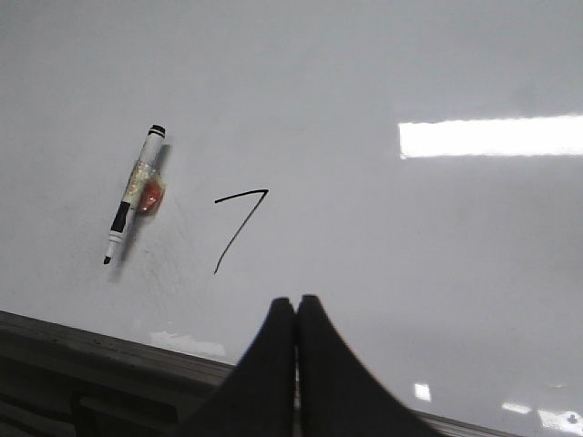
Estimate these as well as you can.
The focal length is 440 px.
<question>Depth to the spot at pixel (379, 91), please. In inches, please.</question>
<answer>15.1 inches</answer>
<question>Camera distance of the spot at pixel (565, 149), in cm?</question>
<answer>31.4 centimetres</answer>
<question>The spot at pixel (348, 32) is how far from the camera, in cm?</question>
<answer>41.6 centimetres</answer>
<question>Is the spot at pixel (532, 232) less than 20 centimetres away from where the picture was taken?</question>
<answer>no</answer>
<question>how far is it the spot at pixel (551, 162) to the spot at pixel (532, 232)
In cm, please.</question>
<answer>5.4 centimetres</answer>
